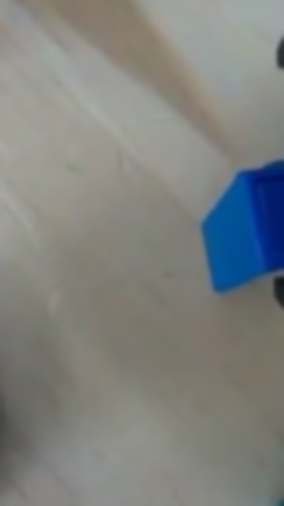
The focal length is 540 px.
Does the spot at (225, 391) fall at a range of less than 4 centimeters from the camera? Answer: Nope.
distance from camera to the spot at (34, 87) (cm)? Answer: Approximately 10.1 centimeters.
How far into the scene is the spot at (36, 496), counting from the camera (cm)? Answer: Approximately 9.2 centimeters.
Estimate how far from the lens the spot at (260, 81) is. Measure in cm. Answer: Approximately 10.8 centimeters.
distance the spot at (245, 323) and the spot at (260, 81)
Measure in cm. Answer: Approximately 5.0 centimeters.
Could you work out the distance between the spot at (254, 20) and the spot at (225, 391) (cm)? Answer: Approximately 7.7 centimeters.
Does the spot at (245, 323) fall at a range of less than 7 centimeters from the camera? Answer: Nope.
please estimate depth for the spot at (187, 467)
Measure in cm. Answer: Approximately 9.5 centimeters.
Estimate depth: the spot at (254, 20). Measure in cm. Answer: Approximately 11.0 centimeters.
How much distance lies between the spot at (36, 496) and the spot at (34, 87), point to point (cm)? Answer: Approximately 7.2 centimeters.
